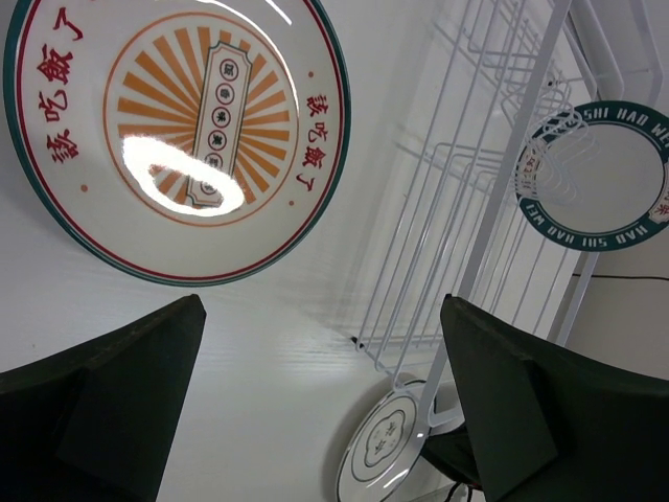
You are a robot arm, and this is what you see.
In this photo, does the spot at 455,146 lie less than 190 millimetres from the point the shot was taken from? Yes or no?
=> no
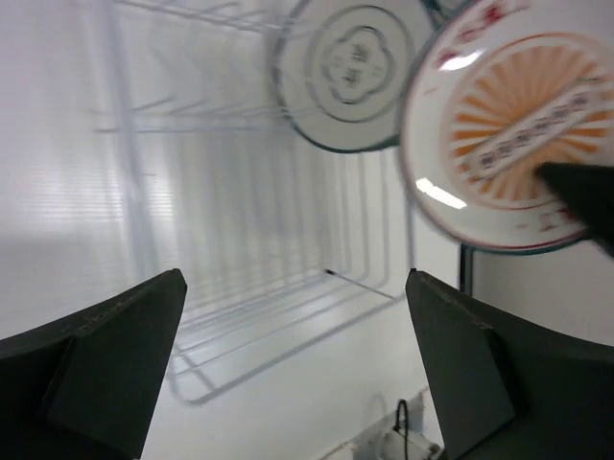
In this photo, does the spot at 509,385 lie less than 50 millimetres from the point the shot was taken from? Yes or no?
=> no
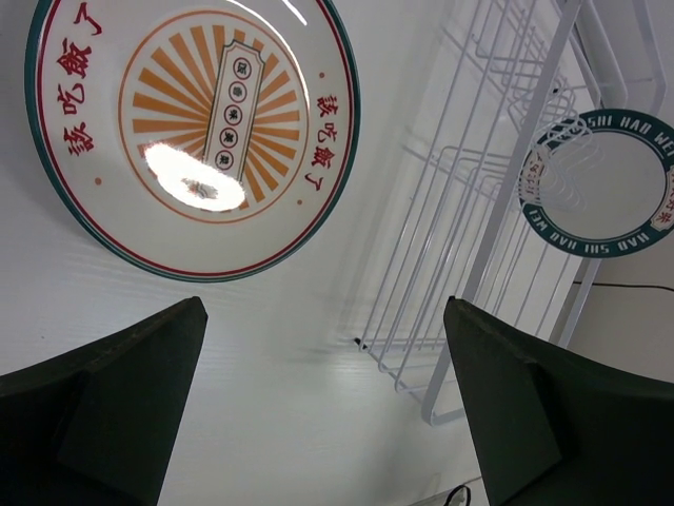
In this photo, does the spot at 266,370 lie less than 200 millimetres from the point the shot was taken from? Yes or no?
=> no
